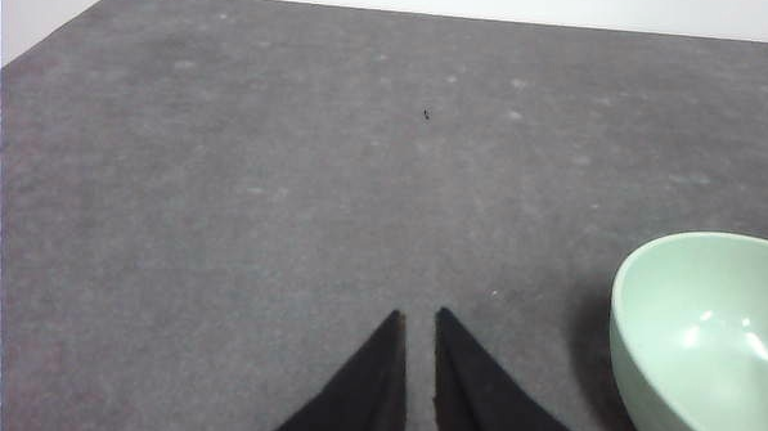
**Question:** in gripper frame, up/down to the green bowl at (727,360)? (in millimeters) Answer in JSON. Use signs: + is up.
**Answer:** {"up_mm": -107}

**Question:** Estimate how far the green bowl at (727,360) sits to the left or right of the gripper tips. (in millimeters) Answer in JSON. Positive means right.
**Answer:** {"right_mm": 147}

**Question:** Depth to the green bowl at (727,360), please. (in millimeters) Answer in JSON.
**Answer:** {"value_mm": 284}

